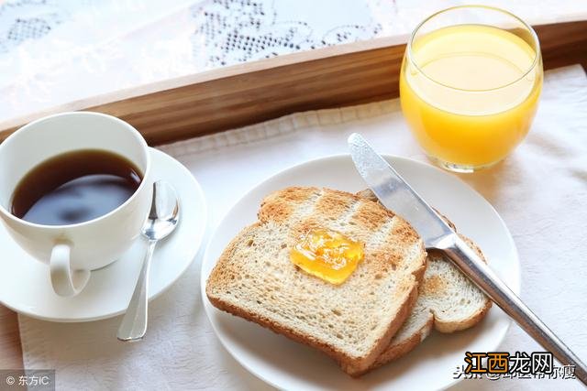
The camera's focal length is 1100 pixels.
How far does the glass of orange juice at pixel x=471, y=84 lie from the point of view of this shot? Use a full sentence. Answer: The glass of orange juice at pixel x=471, y=84 appears at a camera distance of 68.3 centimetres.
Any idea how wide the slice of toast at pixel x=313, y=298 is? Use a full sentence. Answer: The breadth of the slice of toast at pixel x=313, y=298 is about 11.4 centimetres.
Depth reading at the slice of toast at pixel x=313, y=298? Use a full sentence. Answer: In camera coordinates, the slice of toast at pixel x=313, y=298 has a depth of 62.1 centimetres.
